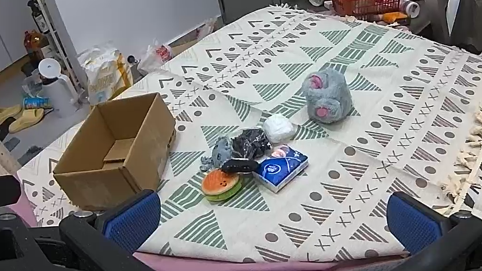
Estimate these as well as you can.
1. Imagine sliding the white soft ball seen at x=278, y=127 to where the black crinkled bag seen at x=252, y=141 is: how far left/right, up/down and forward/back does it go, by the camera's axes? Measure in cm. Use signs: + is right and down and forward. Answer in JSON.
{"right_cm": -4.2, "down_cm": 2.2, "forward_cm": -1.3}
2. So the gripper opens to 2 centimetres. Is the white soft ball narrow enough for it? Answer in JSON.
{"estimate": false}
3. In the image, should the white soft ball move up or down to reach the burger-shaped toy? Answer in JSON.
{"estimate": "down"}
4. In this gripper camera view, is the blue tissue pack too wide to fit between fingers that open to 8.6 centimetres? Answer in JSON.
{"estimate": false}
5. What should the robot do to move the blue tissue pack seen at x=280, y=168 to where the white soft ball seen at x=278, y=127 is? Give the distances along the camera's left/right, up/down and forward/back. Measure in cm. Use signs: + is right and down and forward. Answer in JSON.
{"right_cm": -0.2, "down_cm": -5.6, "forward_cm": 6.5}
